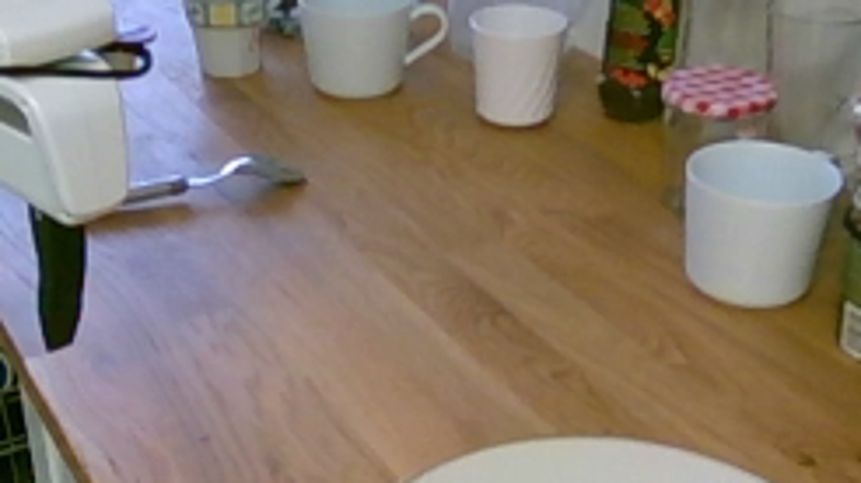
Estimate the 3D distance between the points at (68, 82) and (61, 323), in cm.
15.3
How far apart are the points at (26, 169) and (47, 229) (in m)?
0.04
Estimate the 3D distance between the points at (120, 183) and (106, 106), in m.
0.04
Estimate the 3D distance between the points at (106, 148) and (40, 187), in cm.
4.1
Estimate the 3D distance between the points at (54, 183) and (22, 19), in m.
0.08
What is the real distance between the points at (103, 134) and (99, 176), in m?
0.02
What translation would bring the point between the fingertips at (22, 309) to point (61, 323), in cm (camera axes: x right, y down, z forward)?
3.2, 1.0, -4.0
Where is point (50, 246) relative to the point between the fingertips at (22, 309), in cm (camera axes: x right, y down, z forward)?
3.6, -2.9, -7.7
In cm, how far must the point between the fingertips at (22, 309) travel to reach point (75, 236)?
9.0
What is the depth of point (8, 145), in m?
0.68
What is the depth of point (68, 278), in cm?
72.4
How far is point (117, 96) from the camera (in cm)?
65.2
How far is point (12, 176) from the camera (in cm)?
68.4
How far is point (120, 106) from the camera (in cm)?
65.4
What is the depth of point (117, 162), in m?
0.66
